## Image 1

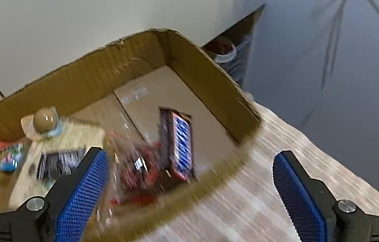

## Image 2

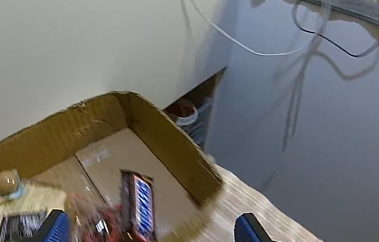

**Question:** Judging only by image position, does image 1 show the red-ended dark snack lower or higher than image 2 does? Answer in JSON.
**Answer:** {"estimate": "higher"}

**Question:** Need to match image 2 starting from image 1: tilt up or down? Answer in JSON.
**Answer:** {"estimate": "up"}

